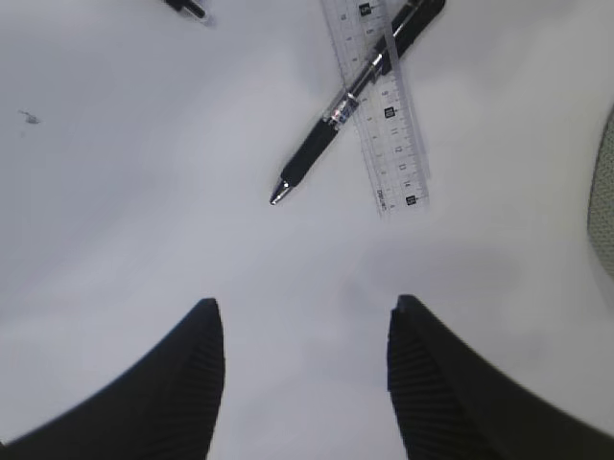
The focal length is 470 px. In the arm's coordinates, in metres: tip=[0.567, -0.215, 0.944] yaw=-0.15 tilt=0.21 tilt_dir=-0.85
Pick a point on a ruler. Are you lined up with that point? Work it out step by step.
Ruler: at (385, 117)
Where the gripper would land: (252, 111)
Offset right in the image ≈ 0.068 m
Offset up in the image ≈ -0.003 m
Image right, in the arm's axes = (cos(yaw), sin(yaw)) = (cos(-0.15), sin(-0.15)) = (0.989, -0.149)
Image up, in the arm's axes = (-sin(yaw), cos(yaw)) = (0.149, 0.989)
Move = offset right × image right + offset up × image up = 0.068 × (0.989, -0.149) + (-0.003) × (0.149, 0.989) = (0.067, -0.013) m
Target = tip + move = (0.567, -0.215) + (0.067, -0.013) = (0.634, -0.228) m
Length of the move = √(0.067² + (-0.013)²) = 0.068 m
Lined up (within 0.02 m)? 0.068 ≥ 0.02, so no
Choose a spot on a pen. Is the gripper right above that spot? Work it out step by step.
Pen: at (329, 128)
Where the gripper would land: (252, 111)
Offset right in the image ≈ 0.040 m
Offset up in the image ≈ -0.008 m
Image right, in the arm's axes = (cos(yaw), sin(yaw)) = (cos(-0.15), sin(-0.15)) = (0.989, -0.149)
Image up, in the arm's axes = (-sin(yaw), cos(yaw)) = (0.149, 0.989)
Move = offset right × image right + offset up × image up = 0.040 × (0.989, -0.149) + (-0.008) × (0.149, 0.989) = (0.038, -0.014) m
Target = tip + move = (0.567, -0.215) + (0.038, -0.014) = (0.605, -0.229) m
Length of the move = √(0.038² + (-0.014)²) = 0.040 m
Lined up (within 0.02 m)? 0.040 ≥ 0.02, so no
